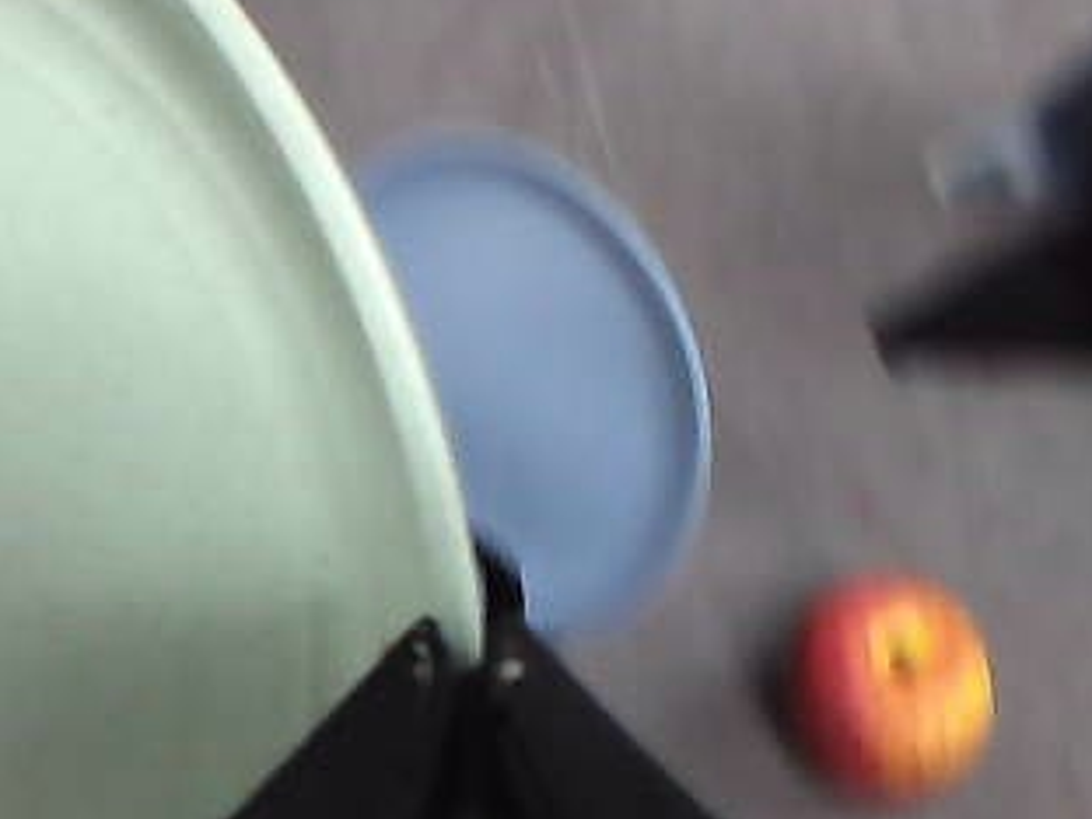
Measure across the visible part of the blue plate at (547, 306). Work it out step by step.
Real size ≈ 18.4 cm
Edges: (485, 134), (641, 602)
Size in the image = √((641 - 485)² + (602 - 134)²) = 493 px
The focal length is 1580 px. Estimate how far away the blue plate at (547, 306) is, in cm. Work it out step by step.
Distance = focal length · real size / size in the image = 1580 · 18.4 / 493 = 59.0 cm
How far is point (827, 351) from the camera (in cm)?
72.8
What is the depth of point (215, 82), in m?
0.139
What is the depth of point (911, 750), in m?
0.551
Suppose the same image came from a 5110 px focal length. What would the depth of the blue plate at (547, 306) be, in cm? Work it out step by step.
Distance = focal length · real size / size in the image = 5110 · 18.4 / 493 = 190.7 cm
